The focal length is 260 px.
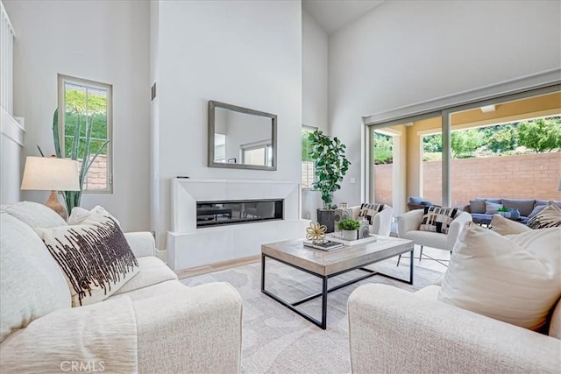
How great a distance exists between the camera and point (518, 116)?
3.49 metres

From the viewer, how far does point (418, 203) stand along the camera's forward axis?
176 inches

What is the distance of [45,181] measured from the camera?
7.11 ft

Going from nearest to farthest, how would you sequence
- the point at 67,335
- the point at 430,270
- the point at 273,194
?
the point at 67,335 → the point at 430,270 → the point at 273,194

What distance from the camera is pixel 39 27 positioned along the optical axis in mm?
3047

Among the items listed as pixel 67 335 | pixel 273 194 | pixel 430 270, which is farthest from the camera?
pixel 273 194

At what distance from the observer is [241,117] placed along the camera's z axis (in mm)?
3949

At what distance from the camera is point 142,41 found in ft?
12.1

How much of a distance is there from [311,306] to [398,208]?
3378 mm

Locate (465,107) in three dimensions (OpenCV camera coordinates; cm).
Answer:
(274, -119, 389)

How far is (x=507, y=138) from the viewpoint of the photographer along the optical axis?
3.58 m

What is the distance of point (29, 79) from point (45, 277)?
11.1 feet

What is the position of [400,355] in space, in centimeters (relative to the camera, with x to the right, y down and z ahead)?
(40, 57, 88)

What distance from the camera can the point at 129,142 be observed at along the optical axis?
364cm

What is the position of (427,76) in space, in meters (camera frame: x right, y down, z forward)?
(2.33, -1.76, 4.16)

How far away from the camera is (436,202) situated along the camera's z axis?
424 cm

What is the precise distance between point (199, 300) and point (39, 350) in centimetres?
43

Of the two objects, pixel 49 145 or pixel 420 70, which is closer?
pixel 49 145

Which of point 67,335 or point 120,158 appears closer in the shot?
point 67,335

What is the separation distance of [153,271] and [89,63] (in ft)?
10.4

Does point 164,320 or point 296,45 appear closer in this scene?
point 164,320

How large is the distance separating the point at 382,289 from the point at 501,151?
3830 millimetres

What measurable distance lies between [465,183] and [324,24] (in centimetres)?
426
